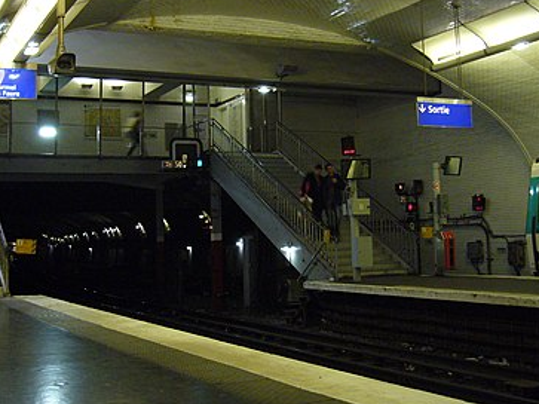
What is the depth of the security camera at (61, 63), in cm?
832.0
